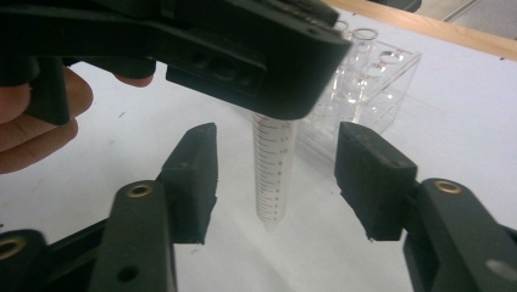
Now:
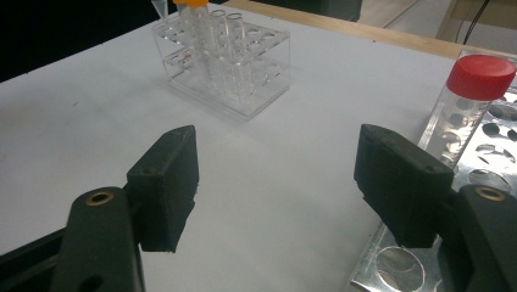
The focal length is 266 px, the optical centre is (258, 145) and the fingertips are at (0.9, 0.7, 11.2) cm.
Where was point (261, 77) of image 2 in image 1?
[369, 110]
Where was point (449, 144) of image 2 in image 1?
out of view
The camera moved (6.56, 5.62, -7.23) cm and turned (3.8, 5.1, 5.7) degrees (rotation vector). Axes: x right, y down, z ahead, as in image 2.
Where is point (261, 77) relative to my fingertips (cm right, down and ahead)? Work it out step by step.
Same point in image 1: (369, 110)
Lens distortion: small
With the camera's turn undone = (369, 110) rotated by (-3.8, -5.1, -5.7) degrees = (338, 119)
Disparity in x = 338 − 261 = 77 px
Pixels from centre = 338 − 258 = 80 px
Depth = (focal length × move right − pixels from centre × move ahead) ÷ disparity = (266 × 6.56 − 80 × (-7.23)) ÷ 77 = (1744.96 − (-578.4)) ÷ 77 = 2323.36 ÷ 77 = 30.2 cm
Right of the camera = (x − centre x) × depth ÷ focal length = (261 − 258) × 30.2 ÷ 266 = 0.3 cm
Down from the camera = (y − centre y) × depth ÷ focal length = (77 − 145) × 30.2 ÷ 266 = -7.7 cm
From the fingertips = (right, down, depth) − fingertips = (0.3, -7.7, 30.2) − (0.9, 0.7, 11.2) = (-0.6, -8.4, 19.0) cm
Is that point where the fingertips would close? no
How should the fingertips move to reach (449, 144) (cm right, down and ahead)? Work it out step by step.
Same point in image 1: out of view, so can't triangulate
Estimated depth ≈ 13.1 cm
Right of the camera = (x − centre x) × depth ÷ focal length = (449 − 258) × 13.1 ÷ 266 = 9.4 cm
Down from the camera = (y − centre y) × depth ÷ focal length = (144 − 145) × 13.1 ÷ 266 = 0.0 cm
From the fingertips = (right, down, depth) − fingertips = (9.4, 0.0, 13.1) − (0.9, 0.7, 11.2) = (8.5, -0.7, 1.9) cm
Is that point where the fingertips would close? no
